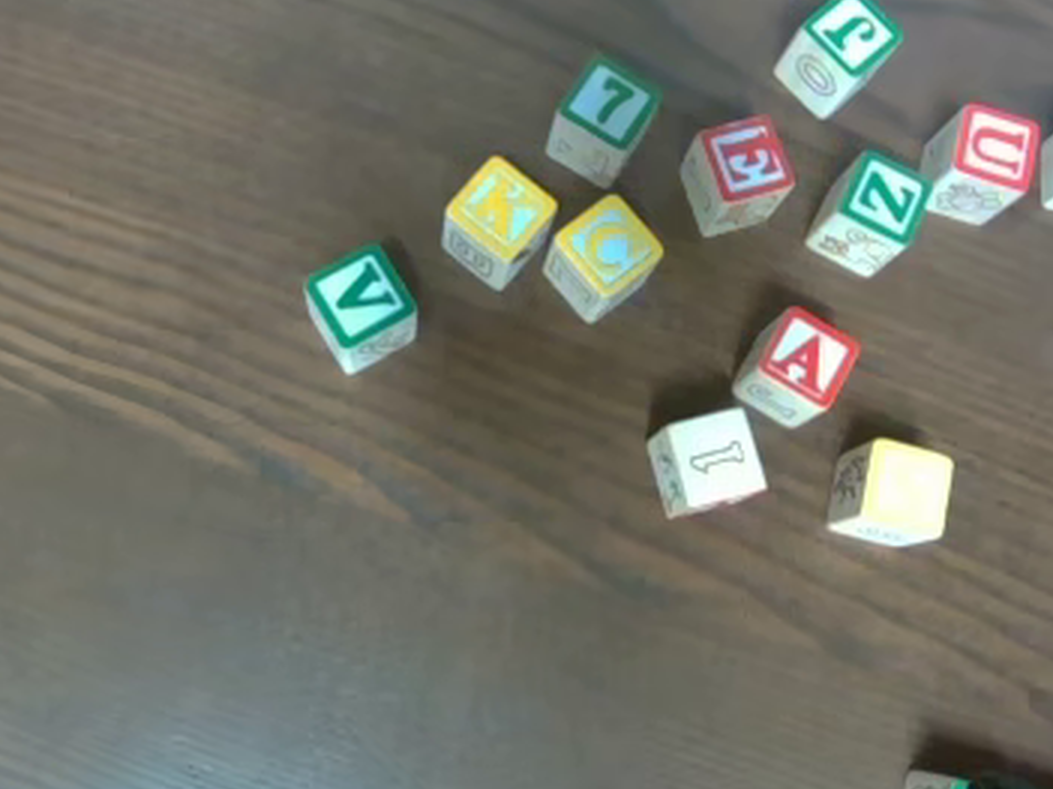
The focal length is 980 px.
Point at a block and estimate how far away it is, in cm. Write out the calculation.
Pixel: (850, 37)
Edges: (806, 21), (867, 83)
Span in pixels = sqrt((867 - 806)**2 + (83 - 21)**2) = 87 px
Real span ~ 3.3 cm
Depth = focal length * real span / span in pixels = 980 * 3.3 / 87 = 37.2 cm
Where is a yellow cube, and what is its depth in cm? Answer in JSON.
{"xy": [889, 475], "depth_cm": 34.1}
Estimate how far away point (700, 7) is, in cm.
40.3
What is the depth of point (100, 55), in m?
0.382
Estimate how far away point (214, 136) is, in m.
0.379
